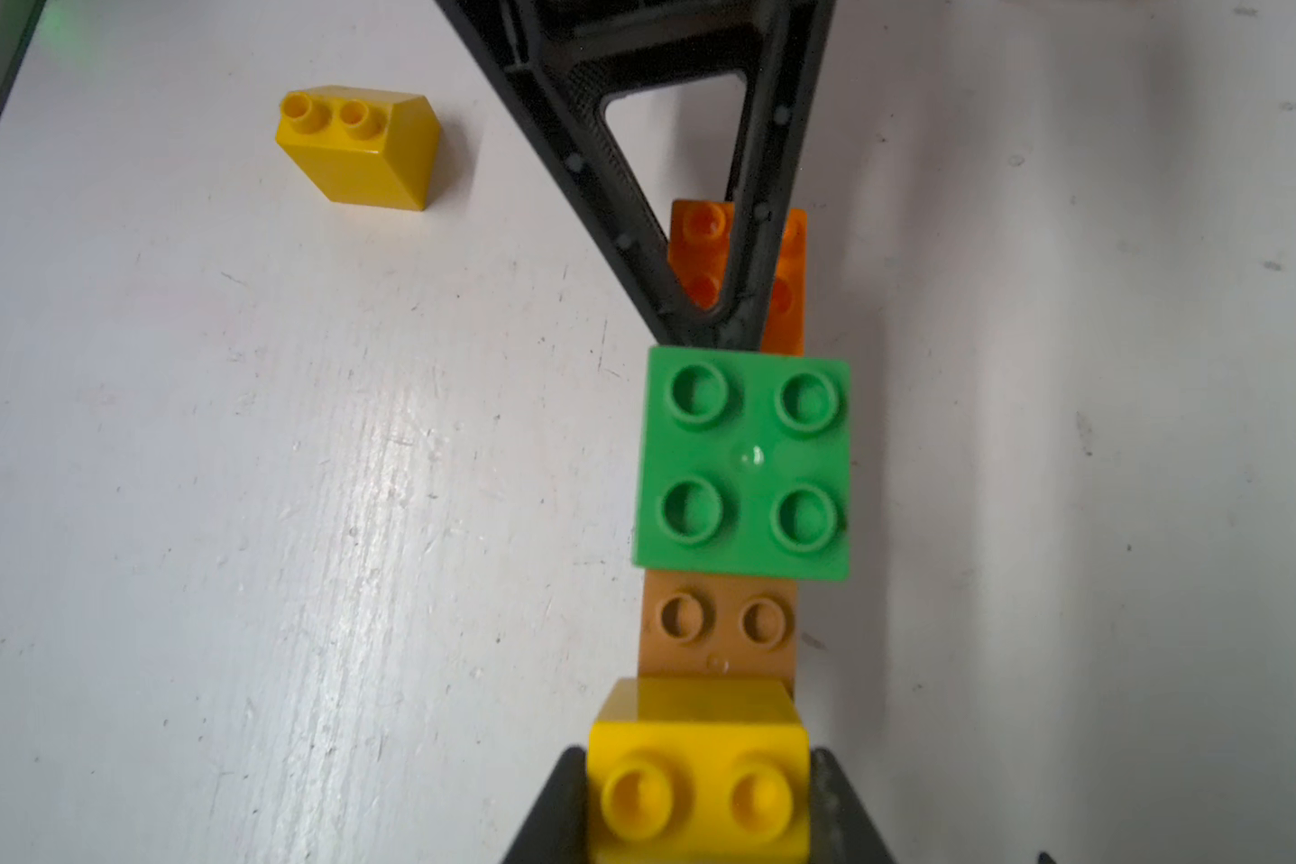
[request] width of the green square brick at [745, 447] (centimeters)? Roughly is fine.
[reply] It measures about 3 cm.
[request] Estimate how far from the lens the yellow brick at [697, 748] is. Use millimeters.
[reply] Close to 86 mm.
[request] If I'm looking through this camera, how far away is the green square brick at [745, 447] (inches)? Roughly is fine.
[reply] 4 in from the camera.
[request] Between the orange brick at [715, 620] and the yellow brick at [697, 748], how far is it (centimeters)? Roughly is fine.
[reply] roughly 3 cm
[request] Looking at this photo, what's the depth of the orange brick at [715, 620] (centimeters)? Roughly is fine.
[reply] Somewhere near 11 cm.
